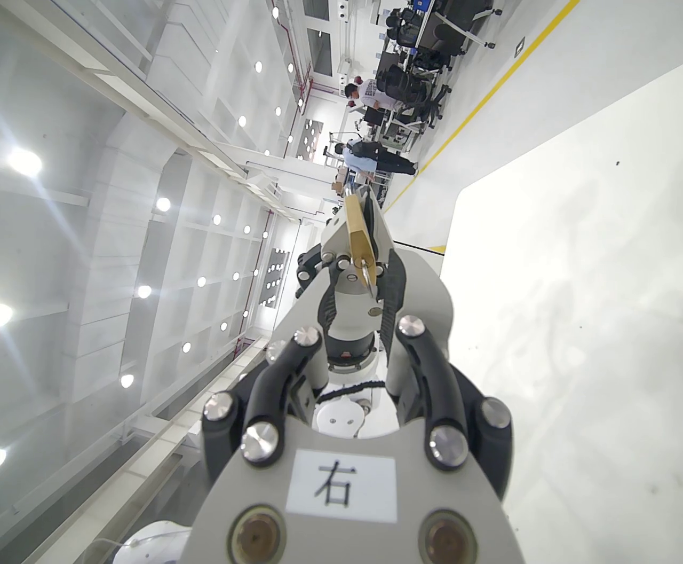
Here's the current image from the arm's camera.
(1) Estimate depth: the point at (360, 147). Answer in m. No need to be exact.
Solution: 4.8 meters
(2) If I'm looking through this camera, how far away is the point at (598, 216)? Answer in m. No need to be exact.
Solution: 0.3 meters
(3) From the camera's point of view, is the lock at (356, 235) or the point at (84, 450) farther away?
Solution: The point at (84, 450)
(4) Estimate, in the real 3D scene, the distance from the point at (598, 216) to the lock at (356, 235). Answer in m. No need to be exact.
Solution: 0.3 meters
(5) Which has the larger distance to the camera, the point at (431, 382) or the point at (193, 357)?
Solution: The point at (193, 357)
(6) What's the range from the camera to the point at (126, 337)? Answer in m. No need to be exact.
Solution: 4.6 meters
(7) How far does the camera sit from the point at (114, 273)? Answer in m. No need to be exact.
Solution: 4.0 meters
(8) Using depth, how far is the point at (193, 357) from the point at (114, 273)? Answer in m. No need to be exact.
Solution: 3.2 meters
